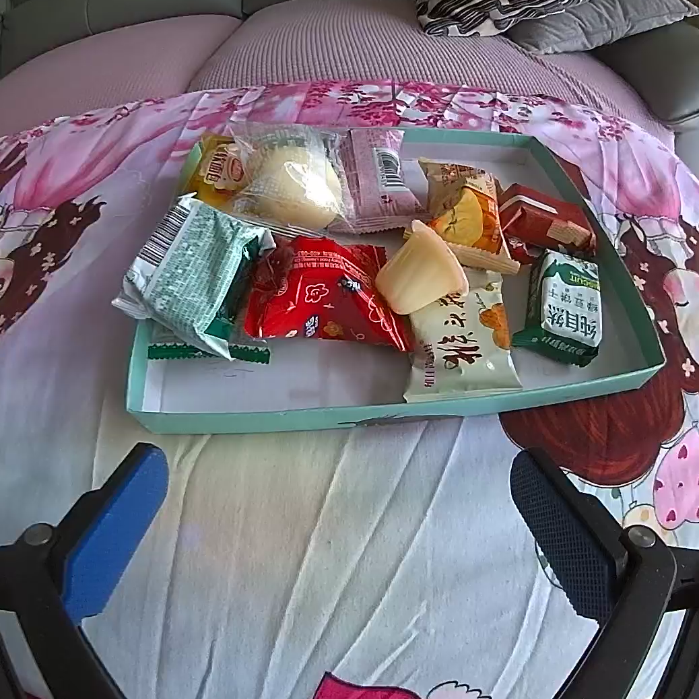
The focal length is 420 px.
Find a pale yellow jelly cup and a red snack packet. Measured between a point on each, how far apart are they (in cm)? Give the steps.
Pale yellow jelly cup: pixel (423, 271), depth ≈ 19.9 cm
Red snack packet: pixel (312, 286), depth ≈ 19.6 cm
Offset across the image ≈ 5.5 cm
Depth offset = 19.9 − 19.6 = 0.3 cm
Distance = √(offset across the image² + depth offset²) = √(5.5² + 0.3²) = 5.5 cm
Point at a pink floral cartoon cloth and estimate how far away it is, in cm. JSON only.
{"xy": [356, 575], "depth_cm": 16.0}
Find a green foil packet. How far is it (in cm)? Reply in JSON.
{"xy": [562, 328], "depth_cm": 20.1}
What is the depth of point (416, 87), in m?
0.41
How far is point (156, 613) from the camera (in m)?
0.15
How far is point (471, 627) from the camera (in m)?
0.14
